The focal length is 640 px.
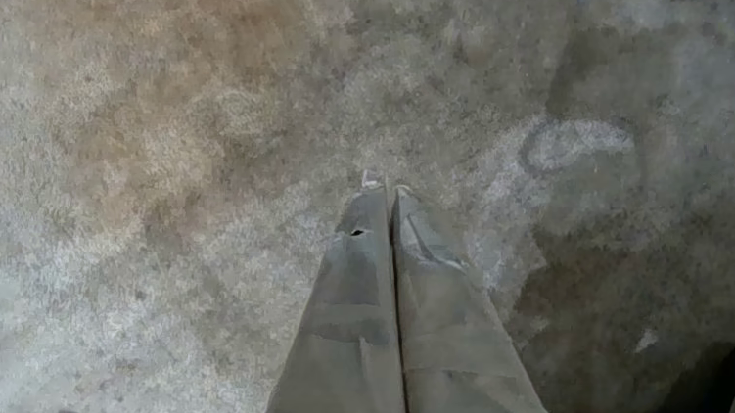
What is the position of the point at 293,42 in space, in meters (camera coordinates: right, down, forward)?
(-0.057, -0.121, 0.476)

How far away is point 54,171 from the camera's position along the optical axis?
48.8 cm

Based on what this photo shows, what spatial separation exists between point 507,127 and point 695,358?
24.7 cm

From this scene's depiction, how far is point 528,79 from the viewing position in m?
0.485

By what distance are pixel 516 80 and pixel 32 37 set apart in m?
0.366

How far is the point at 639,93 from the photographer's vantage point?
48.9 cm

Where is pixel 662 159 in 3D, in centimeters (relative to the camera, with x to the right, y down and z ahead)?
(22.2, -3.5, 49.7)

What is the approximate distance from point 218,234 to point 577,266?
28.5 cm

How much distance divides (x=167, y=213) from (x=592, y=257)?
337 millimetres

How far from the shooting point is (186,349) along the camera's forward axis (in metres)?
0.514

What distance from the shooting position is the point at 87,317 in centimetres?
50.9

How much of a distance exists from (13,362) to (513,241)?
1.407 feet

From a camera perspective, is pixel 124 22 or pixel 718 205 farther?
pixel 718 205

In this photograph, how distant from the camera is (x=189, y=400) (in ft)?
1.713

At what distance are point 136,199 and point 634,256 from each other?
0.395 m

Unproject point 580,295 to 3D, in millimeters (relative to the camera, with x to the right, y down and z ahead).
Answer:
(169, 71, 515)

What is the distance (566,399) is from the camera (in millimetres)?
530

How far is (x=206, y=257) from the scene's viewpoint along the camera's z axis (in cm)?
50.1

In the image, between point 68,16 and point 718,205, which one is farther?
point 718,205

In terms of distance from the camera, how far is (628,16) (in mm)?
479
